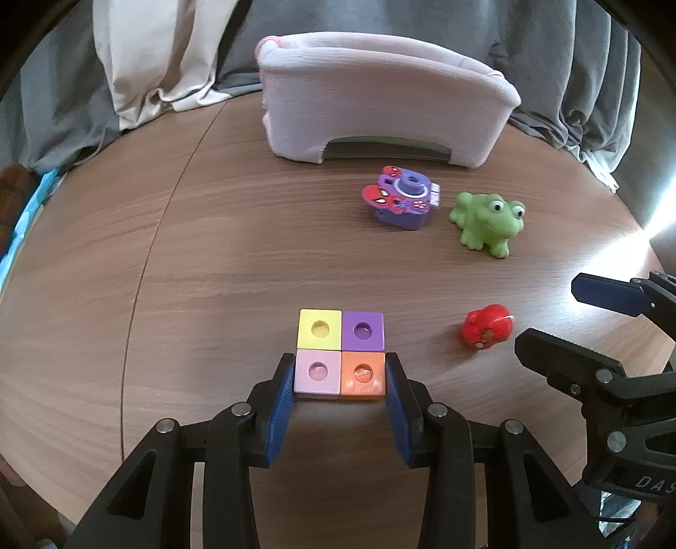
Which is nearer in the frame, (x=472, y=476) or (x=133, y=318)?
(x=472, y=476)

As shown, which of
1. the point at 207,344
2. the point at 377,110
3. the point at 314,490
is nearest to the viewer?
the point at 314,490

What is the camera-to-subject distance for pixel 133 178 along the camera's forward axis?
8.36 inches

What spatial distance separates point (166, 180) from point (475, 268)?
29.2cm

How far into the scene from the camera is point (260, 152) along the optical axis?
0.748ft

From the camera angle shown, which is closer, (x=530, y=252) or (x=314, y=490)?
(x=314, y=490)

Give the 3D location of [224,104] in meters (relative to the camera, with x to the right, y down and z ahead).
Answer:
(-0.194, -0.306, 0.326)

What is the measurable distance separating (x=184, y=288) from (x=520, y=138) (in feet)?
1.861

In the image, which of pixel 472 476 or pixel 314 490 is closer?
pixel 472 476

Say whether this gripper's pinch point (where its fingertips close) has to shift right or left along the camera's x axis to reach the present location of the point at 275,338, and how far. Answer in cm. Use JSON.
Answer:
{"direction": "left", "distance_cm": 3.4}

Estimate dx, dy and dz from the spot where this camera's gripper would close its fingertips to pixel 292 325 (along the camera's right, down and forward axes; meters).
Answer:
(-0.025, -0.013, 0.007)

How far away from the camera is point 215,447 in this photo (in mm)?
56

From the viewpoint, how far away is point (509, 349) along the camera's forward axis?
13.3 centimetres

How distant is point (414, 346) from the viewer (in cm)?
13.4

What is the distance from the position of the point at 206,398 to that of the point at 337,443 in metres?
0.070

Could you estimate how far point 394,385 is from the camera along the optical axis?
0.091 m

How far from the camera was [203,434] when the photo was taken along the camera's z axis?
0.066m

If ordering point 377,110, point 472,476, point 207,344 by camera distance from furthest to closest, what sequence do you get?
point 377,110 > point 207,344 > point 472,476

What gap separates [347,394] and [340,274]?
7.4cm

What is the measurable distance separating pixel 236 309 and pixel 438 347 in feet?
0.379

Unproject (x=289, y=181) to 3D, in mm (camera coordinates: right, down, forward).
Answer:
(-42, -87, 202)

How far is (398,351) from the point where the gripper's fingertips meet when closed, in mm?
31

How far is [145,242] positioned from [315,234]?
139mm

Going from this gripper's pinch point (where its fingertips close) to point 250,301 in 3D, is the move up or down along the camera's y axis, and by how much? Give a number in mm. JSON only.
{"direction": "up", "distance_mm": 26}

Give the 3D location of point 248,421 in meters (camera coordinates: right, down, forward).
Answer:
(-0.029, 0.043, 0.071)

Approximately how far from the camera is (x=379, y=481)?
3.78 inches

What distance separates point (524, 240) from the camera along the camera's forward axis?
7.31 inches
